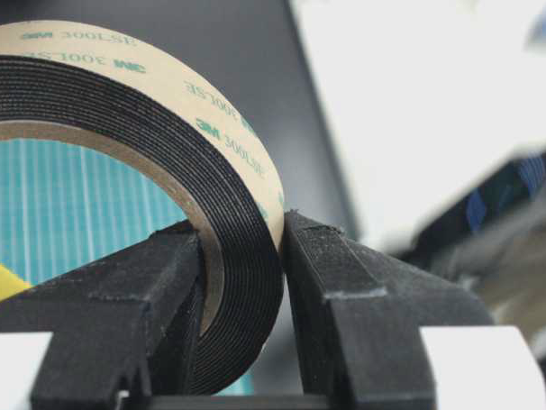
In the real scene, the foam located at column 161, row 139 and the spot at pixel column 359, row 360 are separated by 6cm, point to point.
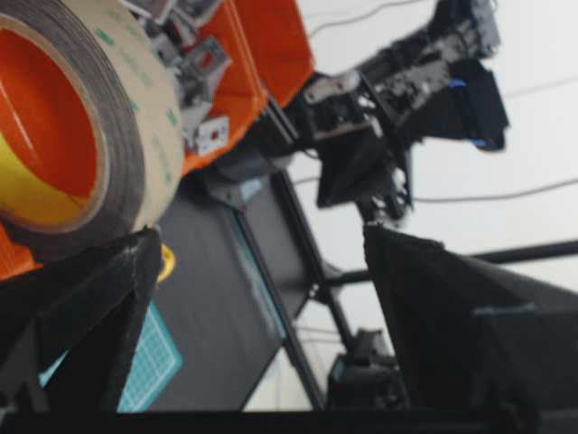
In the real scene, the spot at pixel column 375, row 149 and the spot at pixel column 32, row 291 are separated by 38cm, point to point.
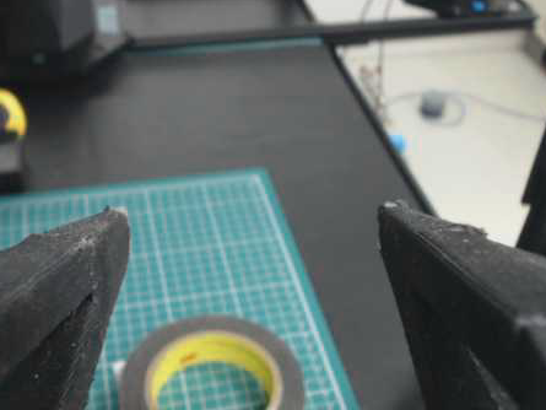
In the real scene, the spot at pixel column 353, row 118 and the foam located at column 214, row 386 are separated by 34cm, point to point.
